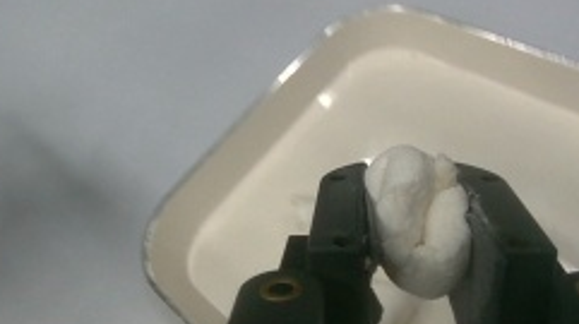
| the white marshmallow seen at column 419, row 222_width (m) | 0.016 |
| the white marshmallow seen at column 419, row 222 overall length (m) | 0.028 |
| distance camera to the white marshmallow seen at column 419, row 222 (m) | 0.094 |
